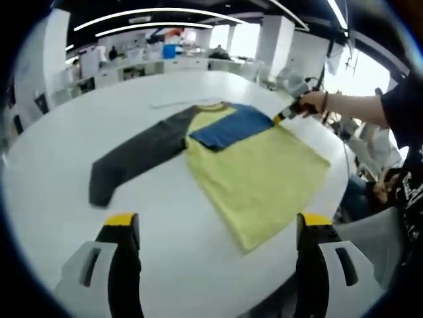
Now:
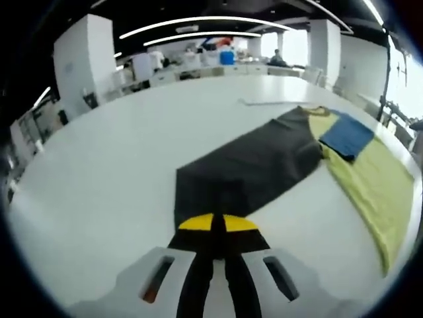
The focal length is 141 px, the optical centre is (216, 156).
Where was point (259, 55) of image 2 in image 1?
[207, 46]
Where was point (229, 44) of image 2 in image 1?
[179, 35]
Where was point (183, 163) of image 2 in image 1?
[97, 159]
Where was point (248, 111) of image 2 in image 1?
[148, 115]
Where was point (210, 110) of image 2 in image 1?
[123, 116]
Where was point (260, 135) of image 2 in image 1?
[145, 135]
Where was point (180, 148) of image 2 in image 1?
[97, 149]
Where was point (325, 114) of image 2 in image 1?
[221, 109]
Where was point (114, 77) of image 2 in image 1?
[62, 76]
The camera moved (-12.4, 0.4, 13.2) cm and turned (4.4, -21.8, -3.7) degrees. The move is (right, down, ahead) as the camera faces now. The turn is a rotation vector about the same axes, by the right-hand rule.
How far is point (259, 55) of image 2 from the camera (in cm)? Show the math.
Match in image 1: (207, 46)
Lens distortion: too large to triangulate
Estimated depth: about 446.6 cm
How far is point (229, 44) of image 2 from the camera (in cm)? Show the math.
Match in image 1: (179, 35)
Lens distortion: too large to triangulate
Estimated depth: about 453.9 cm
